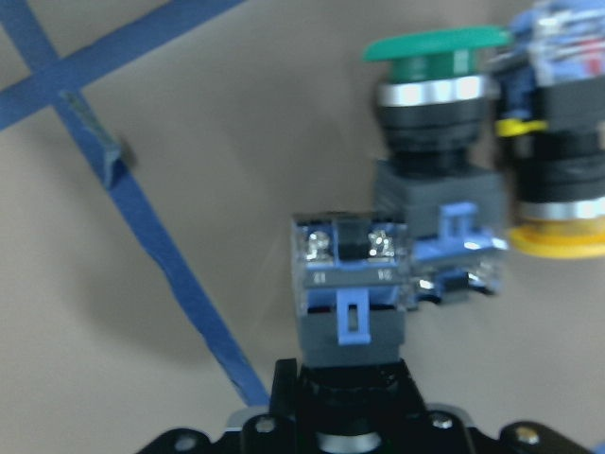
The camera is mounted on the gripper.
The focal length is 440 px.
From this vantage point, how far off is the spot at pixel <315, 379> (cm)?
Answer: Close to 12.3 centimeters.
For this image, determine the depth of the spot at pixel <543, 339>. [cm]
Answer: Its depth is about 18.3 centimeters.
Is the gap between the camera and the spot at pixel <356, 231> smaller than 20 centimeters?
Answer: Yes
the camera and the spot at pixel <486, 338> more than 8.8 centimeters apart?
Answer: Yes
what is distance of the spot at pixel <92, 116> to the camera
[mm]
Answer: Estimated at 142 millimeters.
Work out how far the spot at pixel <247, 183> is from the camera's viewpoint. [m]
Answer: 0.153 meters.
